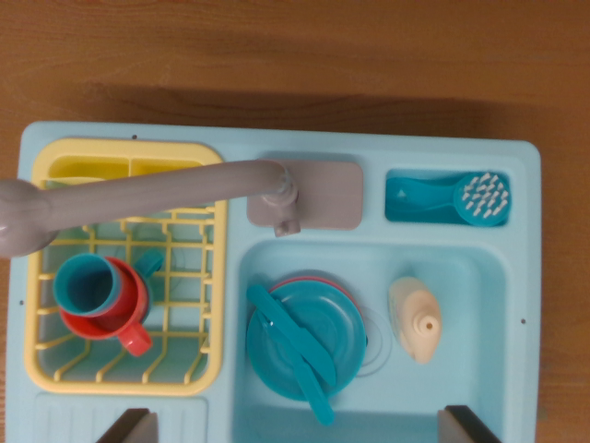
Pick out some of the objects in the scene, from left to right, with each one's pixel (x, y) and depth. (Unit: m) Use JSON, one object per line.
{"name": "gray toy faucet", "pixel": [31, 217], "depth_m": 0.228}
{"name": "red cup", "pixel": [127, 327], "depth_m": 0.397}
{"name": "yellow dish rack", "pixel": [184, 323], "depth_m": 0.473}
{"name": "teal toy knife", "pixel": [300, 339], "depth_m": 0.461}
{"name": "teal plate", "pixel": [322, 308], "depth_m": 0.468}
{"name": "beige soap bottle", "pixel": [415, 315], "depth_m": 0.390}
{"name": "teal scrub brush", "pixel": [484, 199], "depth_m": 0.413}
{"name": "blue toy sink", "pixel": [486, 282], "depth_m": 0.458}

